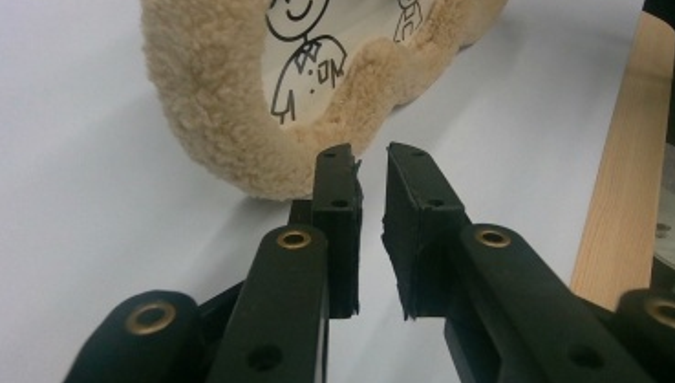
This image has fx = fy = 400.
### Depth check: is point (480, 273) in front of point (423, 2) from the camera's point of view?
Yes

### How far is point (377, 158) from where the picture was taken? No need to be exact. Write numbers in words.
Twenty-one centimetres

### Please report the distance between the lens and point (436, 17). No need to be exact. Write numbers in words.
Twenty-three centimetres

